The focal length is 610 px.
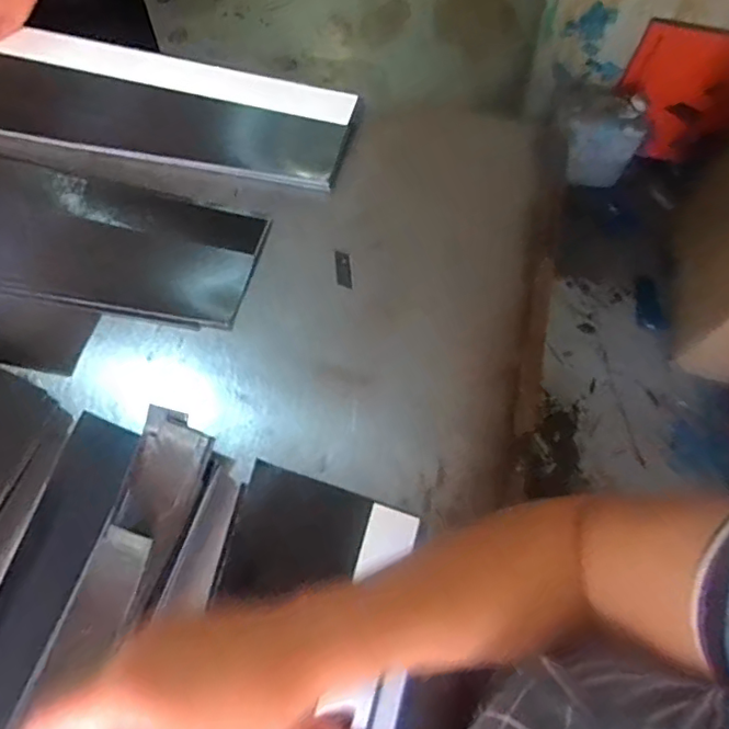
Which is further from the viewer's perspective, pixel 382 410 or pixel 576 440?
pixel 576 440

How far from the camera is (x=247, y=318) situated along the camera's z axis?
2.120ft

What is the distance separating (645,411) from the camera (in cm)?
135.2

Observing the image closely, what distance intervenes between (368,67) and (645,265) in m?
0.93

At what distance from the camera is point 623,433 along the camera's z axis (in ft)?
4.42

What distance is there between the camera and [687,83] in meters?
1.18

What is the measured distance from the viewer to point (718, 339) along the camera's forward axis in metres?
1.24

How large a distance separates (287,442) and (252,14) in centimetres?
165.1

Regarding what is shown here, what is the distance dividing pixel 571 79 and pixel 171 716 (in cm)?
137.2

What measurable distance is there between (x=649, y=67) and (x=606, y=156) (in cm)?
20.7

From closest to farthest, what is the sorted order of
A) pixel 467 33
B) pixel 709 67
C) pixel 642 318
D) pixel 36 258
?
pixel 36 258, pixel 709 67, pixel 642 318, pixel 467 33

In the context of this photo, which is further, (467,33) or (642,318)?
(467,33)

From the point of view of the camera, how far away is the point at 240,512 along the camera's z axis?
57.0cm

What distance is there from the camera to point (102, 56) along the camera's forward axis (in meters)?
0.76

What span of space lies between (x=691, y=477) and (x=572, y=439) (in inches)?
9.17

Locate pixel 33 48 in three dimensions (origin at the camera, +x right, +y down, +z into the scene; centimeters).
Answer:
(-43.9, -41.7, 74.4)

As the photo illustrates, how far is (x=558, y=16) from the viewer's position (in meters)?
1.21

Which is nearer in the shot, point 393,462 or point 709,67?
point 393,462

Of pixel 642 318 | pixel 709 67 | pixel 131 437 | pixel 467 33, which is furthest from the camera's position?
pixel 467 33

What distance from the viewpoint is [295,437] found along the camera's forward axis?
0.60 m

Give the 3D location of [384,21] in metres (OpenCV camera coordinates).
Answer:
(0.058, -0.979, 1.628)

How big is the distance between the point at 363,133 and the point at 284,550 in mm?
458

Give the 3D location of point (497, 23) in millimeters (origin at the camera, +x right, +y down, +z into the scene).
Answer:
(374, -954, 1608)
